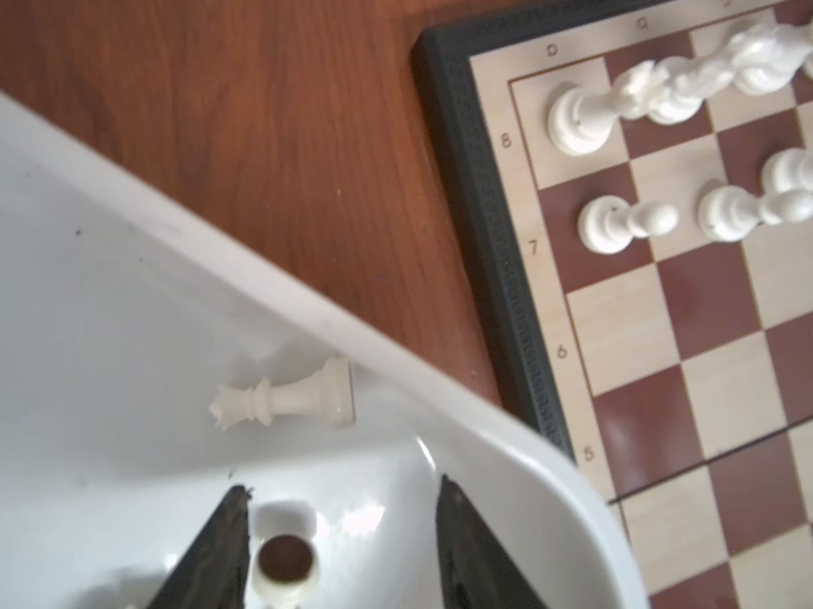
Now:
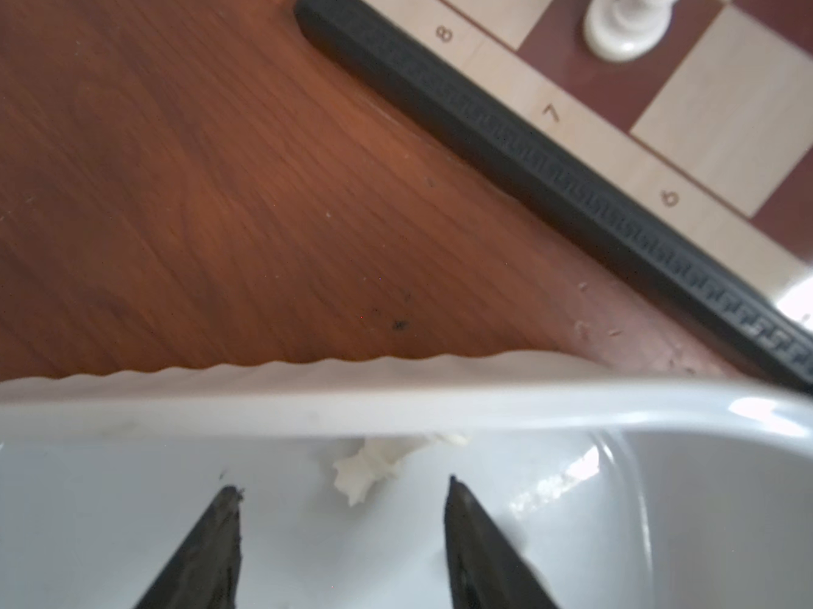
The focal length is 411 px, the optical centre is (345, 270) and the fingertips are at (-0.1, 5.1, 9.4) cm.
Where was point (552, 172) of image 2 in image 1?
[510, 283]
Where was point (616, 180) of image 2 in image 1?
[542, 318]
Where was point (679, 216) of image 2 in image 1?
[560, 367]
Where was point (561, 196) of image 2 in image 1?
[506, 303]
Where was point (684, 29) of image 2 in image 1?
[628, 257]
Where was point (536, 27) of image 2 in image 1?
[558, 186]
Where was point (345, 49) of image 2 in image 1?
[438, 91]
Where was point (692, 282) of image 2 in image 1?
[542, 413]
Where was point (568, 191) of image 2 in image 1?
[512, 303]
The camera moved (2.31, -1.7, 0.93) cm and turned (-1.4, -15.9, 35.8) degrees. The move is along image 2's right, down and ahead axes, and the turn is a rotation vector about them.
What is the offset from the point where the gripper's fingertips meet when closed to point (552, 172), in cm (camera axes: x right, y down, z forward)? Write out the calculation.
Same point in image 1: (510, 283)
Lens distortion: small
Without the rotation = (510, 283) rotated by (1.4, 15.9, -35.8) degrees = (623, 121)
Shift in x = 623 - 552 = 71 px
Pixels from centre = 623 - 345 = 278 px
Depth = (focal length * move right - pixels from centre * move ahead) / shift = (411 * 2.31 - 278 * 0.93) / 71 = (949.41 - 258.54) / 71 = 690.87 / 71 = 9.7 cm
Right of the camera = (x - centre x) * depth / focal length = (552 - 345) * 9.7 / 411 = 4.9 cm
Down from the camera = (y - centre y) * depth / focal length = (172 - 270) * 9.7 / 411 = -2.3 cm
From the fingertips = (right, down, depth) - fingertips = (4.9, -2.3, 9.7) - (-0.1, 5.1, 9.4) = (5.0, -7.4, 0.3) cm
Is that point where the fingertips would close? no
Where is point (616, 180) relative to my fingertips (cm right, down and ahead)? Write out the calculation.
Same point in image 1: (542, 318)
Lens distortion: small
Without the rotation = (542, 318) rotated by (1.4, 15.9, -35.8) degrees = (686, 128)
Shift in x = 686 - 616 = 70 px
Pixels from centre = 686 - 345 = 341 px
Depth = (focal length * move right - pixels from centre * move ahead) / shift = (411 * 2.31 - 341 * 0.93) / 70 = (949.41 - 317.13) / 70 = 632.28 / 70 = 9.0 cm
Right of the camera = (x - centre x) * depth / focal length = (616 - 345) * 9.0 / 411 = 5.9 cm
Down from the camera = (y - centre y) * depth / focal length = (180 - 270) * 9.0 / 411 = -2.0 cm
From the fingertips = (right, down, depth) - fingertips = (5.9, -2.0, 9.0) - (-0.1, 5.1, 9.4) = (6.0, -7.1, -0.4) cm
Is that point where the fingertips would close? no
